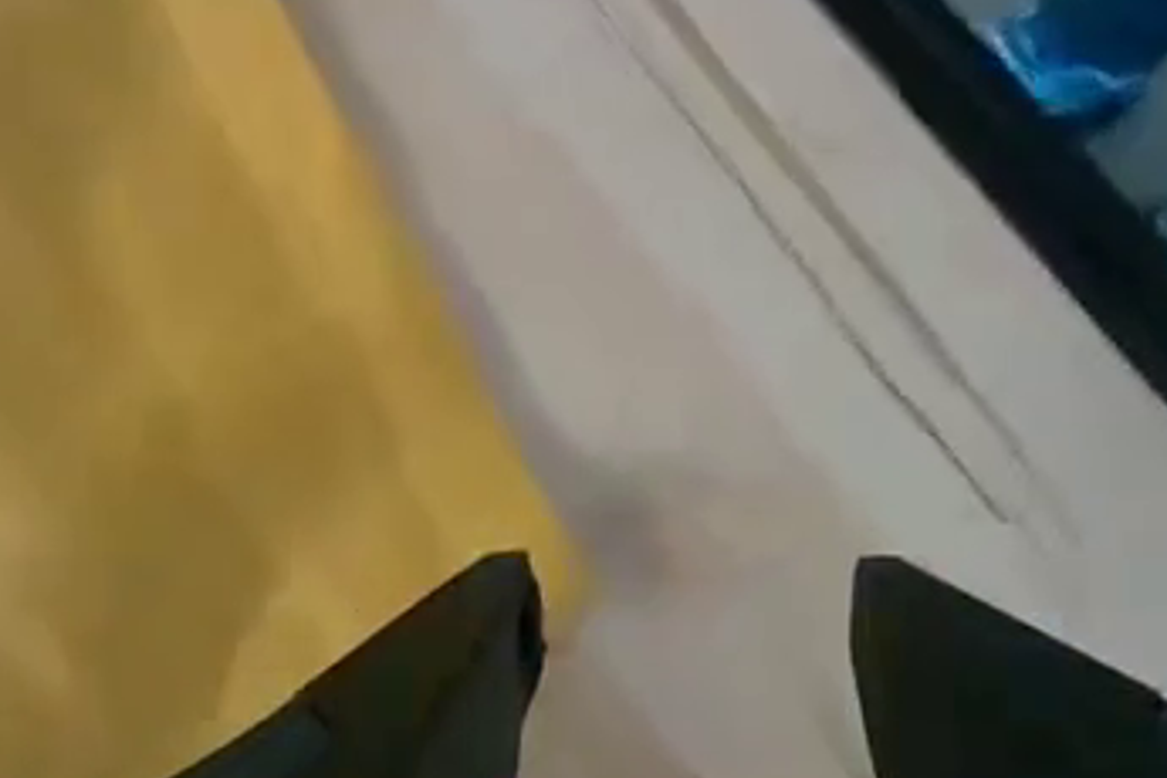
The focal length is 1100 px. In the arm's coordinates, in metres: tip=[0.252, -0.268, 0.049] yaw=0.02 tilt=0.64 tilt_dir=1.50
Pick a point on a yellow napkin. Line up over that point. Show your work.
Yellow napkin: pixel (1, 441)
Where the gripper would land: (624, 657)
Error right in the picture ≈ -0.093 m
Error up in the picture ≈ 0.031 m
Picture right, in the arm's axes = (cos(yaw), sin(yaw)) = (cos(0.02), sin(0.02)) = (1.000, 0.020)
Picture up, in the arm's axes = (-sin(yaw), cos(yaw)) = (-0.020, 1.000)
Move = error right · picture right + error up · picture up = -0.093 · (1.000, 0.020) + 0.031 · (-0.020, 1.000) = (-0.094, 0.029) m
Target = tip + move = (0.252, -0.268) + (-0.094, 0.029) = (0.158, -0.239) m
Length of the move = √((-0.094)² + 0.029²) = 0.098 m
Lined up to begin with (within 0.02 m)? 0.098 ≥ 0.02, so no
